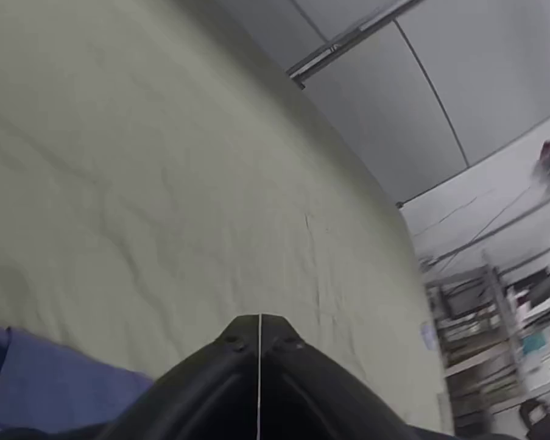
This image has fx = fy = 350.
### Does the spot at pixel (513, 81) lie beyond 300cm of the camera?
No.

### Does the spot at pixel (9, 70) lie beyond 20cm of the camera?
Yes.

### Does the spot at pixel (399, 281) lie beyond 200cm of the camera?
No.

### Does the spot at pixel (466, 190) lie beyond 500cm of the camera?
No.

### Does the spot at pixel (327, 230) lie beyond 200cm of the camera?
No.

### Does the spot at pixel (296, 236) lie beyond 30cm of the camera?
Yes.

